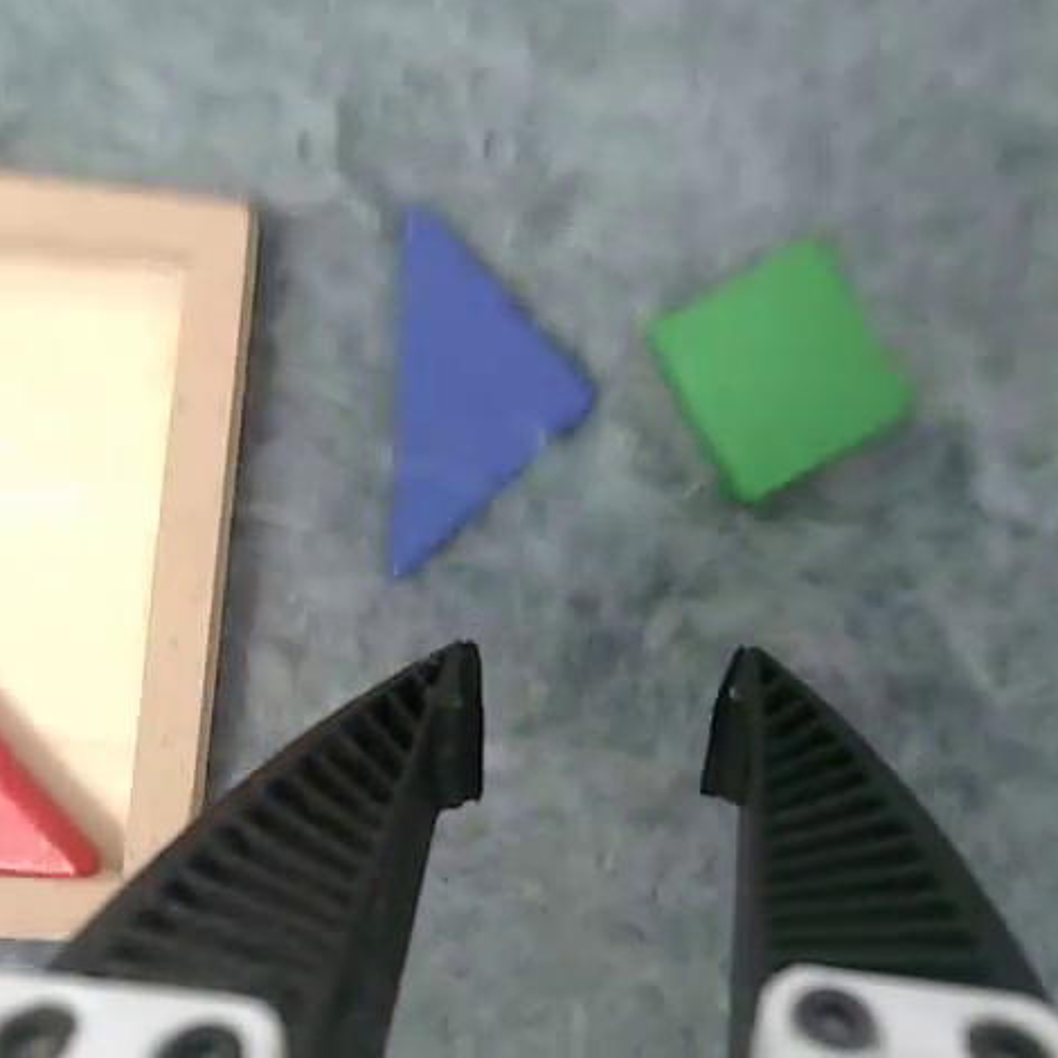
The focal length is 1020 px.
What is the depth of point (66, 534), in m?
0.174
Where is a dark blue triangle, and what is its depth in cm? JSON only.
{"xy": [467, 392], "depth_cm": 17.7}
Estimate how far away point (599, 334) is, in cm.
18.7
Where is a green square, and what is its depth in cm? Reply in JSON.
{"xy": [779, 368], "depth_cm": 18.1}
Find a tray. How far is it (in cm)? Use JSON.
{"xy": [217, 476], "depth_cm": 17.0}
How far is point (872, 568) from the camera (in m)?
0.189
